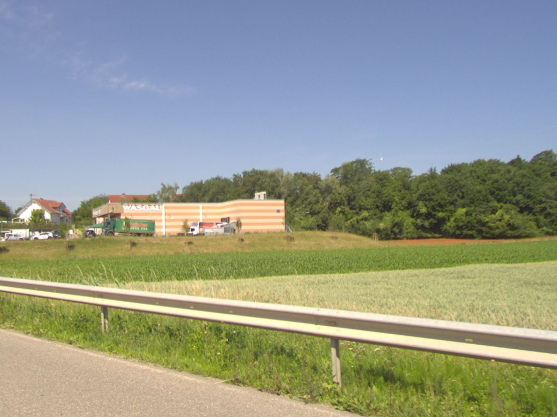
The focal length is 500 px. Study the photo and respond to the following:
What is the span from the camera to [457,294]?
18925 mm

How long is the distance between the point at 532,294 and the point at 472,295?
218 centimetres

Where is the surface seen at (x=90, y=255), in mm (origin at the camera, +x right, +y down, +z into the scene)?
(-29427, 7090, 74711)

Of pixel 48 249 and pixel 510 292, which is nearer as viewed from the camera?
pixel 510 292

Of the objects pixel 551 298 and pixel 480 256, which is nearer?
pixel 551 298

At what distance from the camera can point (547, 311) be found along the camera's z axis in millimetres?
13801

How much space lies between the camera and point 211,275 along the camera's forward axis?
1441 inches

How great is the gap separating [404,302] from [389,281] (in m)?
8.63

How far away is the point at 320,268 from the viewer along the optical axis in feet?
142

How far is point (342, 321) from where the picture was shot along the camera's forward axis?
45.3 feet

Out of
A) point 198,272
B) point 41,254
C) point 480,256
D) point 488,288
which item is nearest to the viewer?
point 488,288

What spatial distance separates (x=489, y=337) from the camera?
39.1 feet

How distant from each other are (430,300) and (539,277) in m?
10.6

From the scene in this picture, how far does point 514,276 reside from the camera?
2589cm

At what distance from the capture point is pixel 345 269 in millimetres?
40363

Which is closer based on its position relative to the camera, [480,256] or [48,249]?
[480,256]

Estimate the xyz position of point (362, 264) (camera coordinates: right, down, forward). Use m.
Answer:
(7.47, 5.03, 47.50)

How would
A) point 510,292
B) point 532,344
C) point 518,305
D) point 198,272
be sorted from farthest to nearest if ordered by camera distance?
point 198,272 → point 510,292 → point 518,305 → point 532,344

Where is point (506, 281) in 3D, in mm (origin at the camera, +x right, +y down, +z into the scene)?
(9925, 3203, 24009)

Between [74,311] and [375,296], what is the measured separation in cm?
1142

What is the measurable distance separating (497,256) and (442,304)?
44.4m

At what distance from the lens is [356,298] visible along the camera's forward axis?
17.4m

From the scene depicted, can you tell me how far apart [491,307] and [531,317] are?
1641 millimetres
